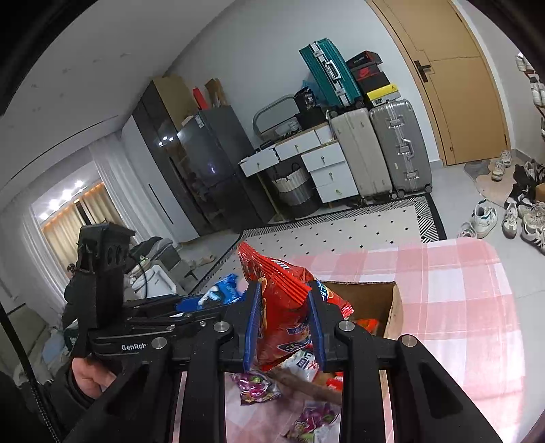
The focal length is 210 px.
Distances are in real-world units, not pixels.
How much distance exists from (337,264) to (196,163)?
8.936 ft

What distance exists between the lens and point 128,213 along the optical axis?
3179 millimetres

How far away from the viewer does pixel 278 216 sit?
281.9 cm

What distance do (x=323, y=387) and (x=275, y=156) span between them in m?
2.283

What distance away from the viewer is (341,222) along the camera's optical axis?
6.458ft

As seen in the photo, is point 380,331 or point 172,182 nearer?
point 380,331

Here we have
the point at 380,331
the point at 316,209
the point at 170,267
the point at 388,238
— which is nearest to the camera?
the point at 380,331

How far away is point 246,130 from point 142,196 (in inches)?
96.47

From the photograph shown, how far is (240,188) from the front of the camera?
2.625 meters

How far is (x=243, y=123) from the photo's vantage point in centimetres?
261.3

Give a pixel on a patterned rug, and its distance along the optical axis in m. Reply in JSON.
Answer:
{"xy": [358, 228], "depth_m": 1.728}

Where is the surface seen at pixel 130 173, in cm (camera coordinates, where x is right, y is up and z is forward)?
(-295.9, 120.6, 315.8)

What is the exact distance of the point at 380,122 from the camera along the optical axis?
60.14 inches

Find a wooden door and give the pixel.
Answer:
(453, 78)

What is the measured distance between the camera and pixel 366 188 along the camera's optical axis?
1984mm

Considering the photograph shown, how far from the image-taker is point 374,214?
70.60 inches

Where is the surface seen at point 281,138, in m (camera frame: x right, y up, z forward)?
(-0.009, 1.108, 2.196)

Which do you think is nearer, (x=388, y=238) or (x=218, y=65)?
(x=388, y=238)

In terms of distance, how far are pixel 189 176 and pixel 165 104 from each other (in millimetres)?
1241
